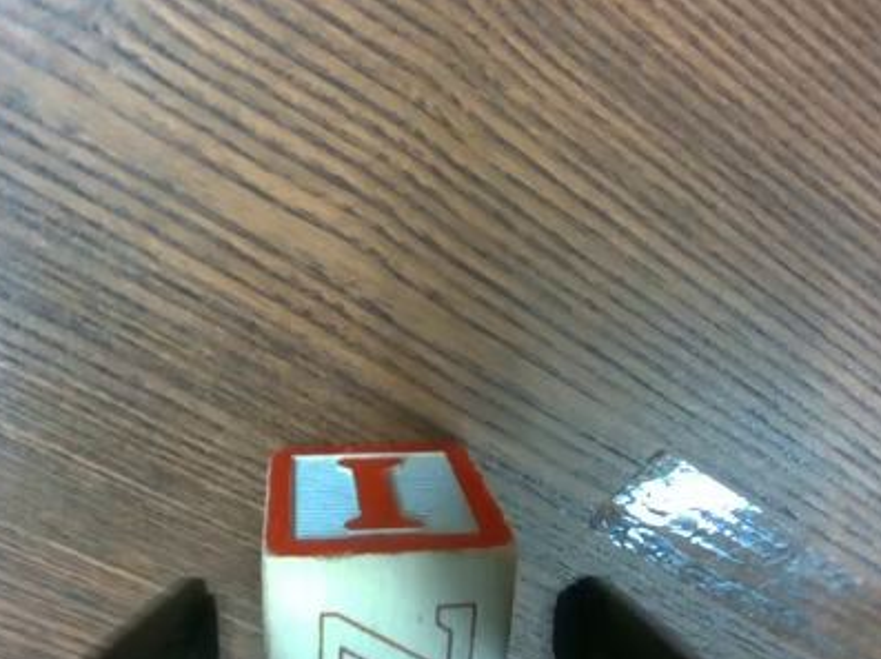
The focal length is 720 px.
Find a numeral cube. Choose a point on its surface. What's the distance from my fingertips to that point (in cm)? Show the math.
Where the fingertips would meet: pixel (391, 616), depth ≈ 9.5 cm
Numeral cube: pixel (389, 546), depth ≈ 8.2 cm
Ahead = object depth - fingertip depth = 8.2 - 9.5 = -1.3 cm
Right of the fingertips ≈ 0.0 cm
Down from the fingertips ≈ -1.3 cm
Total distance = √(ahead² + right² + down²) = √((-1.3)² + 0.0² + (-1.3)²) = 1.8 cm
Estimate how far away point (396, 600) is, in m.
0.083
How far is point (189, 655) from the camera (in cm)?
7.8
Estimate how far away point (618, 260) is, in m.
0.107
